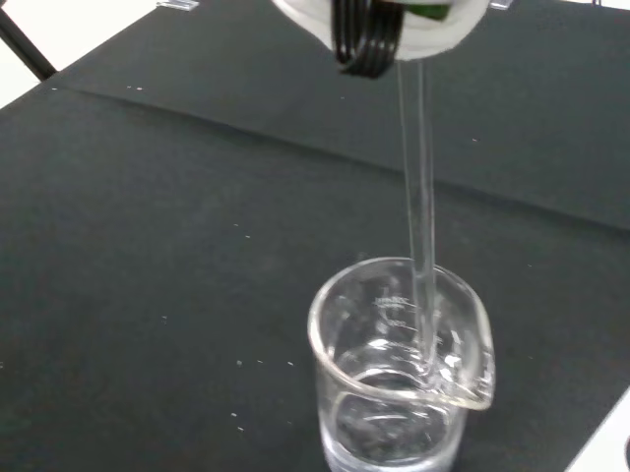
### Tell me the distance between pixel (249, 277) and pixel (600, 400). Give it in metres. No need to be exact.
0.21 metres

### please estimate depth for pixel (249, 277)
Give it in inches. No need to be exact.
15 inches

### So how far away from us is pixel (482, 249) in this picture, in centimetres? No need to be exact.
38 centimetres

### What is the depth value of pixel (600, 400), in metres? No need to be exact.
0.31 metres

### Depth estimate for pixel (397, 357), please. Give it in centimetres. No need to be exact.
29 centimetres

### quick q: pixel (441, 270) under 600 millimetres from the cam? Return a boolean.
true

